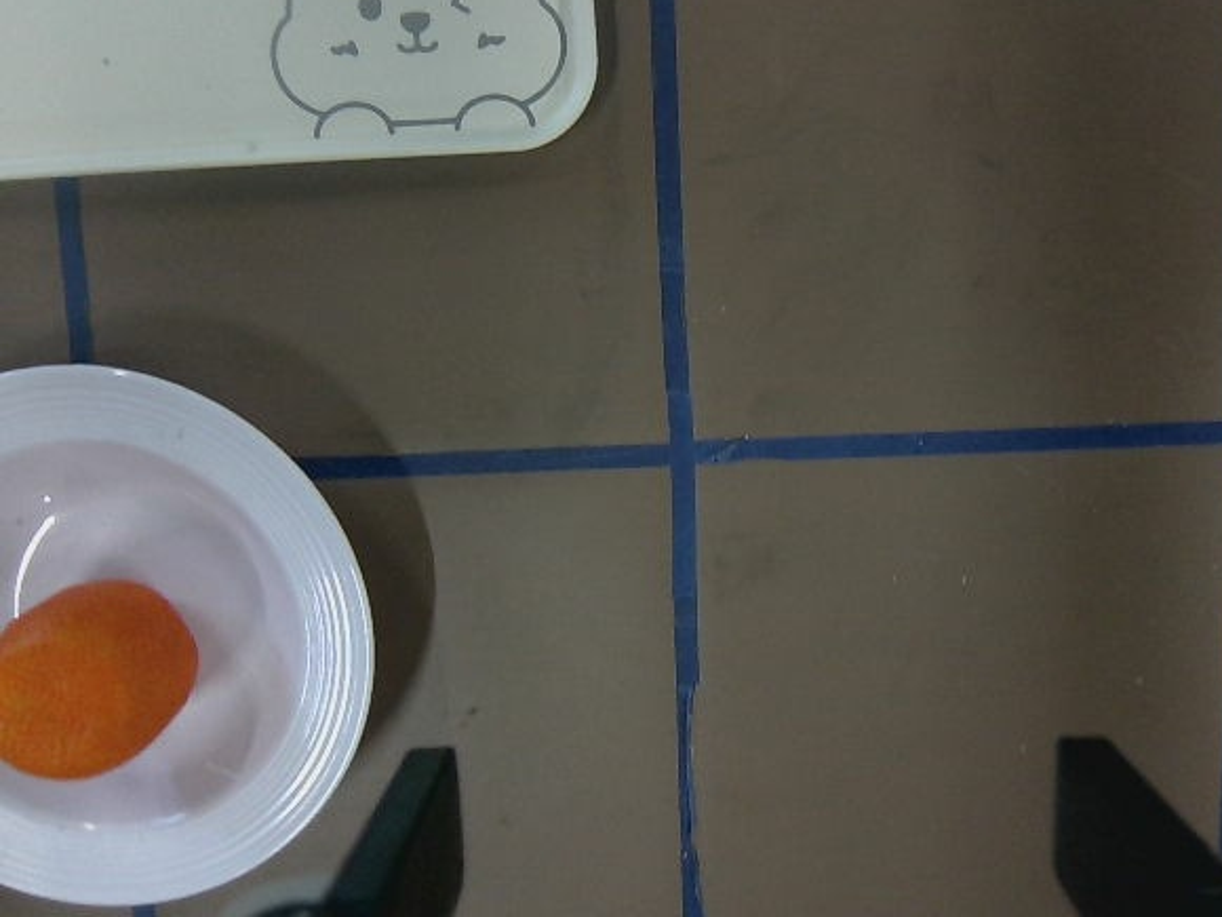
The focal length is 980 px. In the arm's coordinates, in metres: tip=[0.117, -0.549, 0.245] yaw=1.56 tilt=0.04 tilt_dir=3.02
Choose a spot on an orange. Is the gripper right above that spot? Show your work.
Orange: pixel (100, 658)
Where the gripper would land: (706, 505)
Offset right in the image ≈ -0.224 m
Offset up in the image ≈ -0.040 m
Image right, in the arm's axes = (cos(yaw), sin(yaw)) = (cos(1.56), sin(1.56)) = (0.011, 1.000)
Image up, in the arm's axes = (-sin(yaw), cos(yaw)) = (-1.000, 0.011)
Move = offset right · image right + offset up · image up = -0.224 · (0.011, 1.000) + (-0.040) · (-1.000, 0.011) = (0.038, -0.224) m
Goal = tip + move = (0.117, -0.549) + (0.038, -0.224) = (0.155, -0.773) m
Distance to move = √(0.038² + (-0.224)²) = 0.227 m
Lined up (within 0.02 m)? 0.227 ≥ 0.02, so no
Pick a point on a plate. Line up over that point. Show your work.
Plate: pixel (133, 479)
Where the gripper would land: (706, 505)
Offset right in the image ≈ -0.231 m
Offset up in the image ≈ 0.020 m
Image right, in the arm's axes = (cos(yaw), sin(yaw)) = (cos(1.56), sin(1.56)) = (0.011, 1.000)
Image up, in the arm's axes = (-sin(yaw), cos(yaw)) = (-1.000, 0.011)
Move = offset right · image right + offset up · image up = -0.231 · (0.011, 1.000) + 0.020 · (-1.000, 0.011) = (-0.023, -0.231) m
Goal = tip + move = (0.117, -0.549) + (-0.023, -0.231) = (0.094, -0.780) m
Distance to move = √((-0.023)² + (-0.231)²) = 0.232 m
Lined up before the move (within 0.02 m)? 0.232 ≥ 0.02, so no
